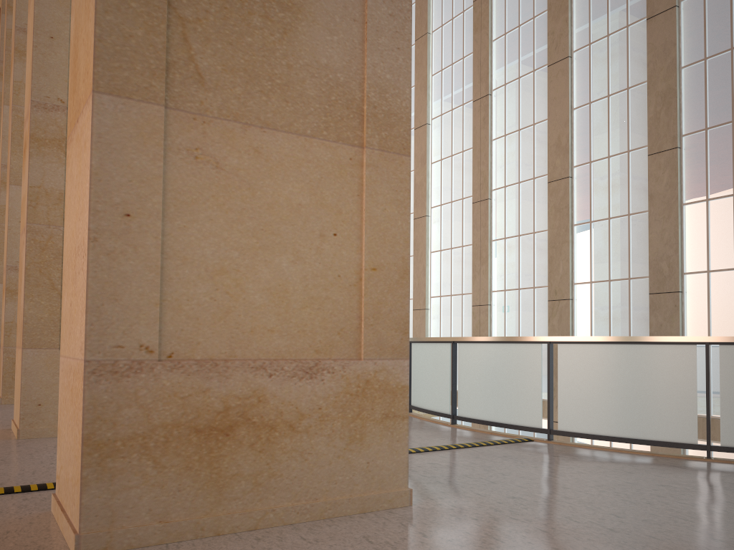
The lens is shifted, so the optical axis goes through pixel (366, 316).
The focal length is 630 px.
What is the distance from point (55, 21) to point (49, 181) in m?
2.75

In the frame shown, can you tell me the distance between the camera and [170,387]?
201 inches

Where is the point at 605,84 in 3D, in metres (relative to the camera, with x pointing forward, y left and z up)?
(17.32, -6.51, 6.35)

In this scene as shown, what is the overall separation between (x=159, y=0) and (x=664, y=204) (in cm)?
1374

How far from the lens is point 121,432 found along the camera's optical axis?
16.1ft

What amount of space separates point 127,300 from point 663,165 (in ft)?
47.6

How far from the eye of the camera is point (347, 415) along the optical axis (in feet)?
19.6

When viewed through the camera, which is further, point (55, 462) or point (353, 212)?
point (55, 462)

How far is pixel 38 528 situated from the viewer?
17.7 ft

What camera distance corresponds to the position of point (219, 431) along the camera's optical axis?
5.32 m

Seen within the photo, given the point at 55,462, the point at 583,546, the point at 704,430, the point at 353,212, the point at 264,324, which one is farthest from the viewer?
the point at 704,430

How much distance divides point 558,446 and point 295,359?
19.7 ft

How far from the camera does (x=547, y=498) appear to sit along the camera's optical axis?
6.66 meters

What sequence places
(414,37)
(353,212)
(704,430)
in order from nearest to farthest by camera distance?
(353,212)
(704,430)
(414,37)

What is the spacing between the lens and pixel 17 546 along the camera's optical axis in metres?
4.92

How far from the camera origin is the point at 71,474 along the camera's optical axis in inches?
202

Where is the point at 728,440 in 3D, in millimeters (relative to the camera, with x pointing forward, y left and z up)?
(8974, -5116, -1749)

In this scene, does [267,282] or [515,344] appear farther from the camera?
[515,344]

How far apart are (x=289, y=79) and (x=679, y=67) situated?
13.3 meters

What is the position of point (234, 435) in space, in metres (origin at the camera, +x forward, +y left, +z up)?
(5.38, 1.13, -1.01)

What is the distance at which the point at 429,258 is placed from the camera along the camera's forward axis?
2374cm

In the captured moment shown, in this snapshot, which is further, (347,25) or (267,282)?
(347,25)

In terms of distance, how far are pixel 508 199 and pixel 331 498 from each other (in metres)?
16.2
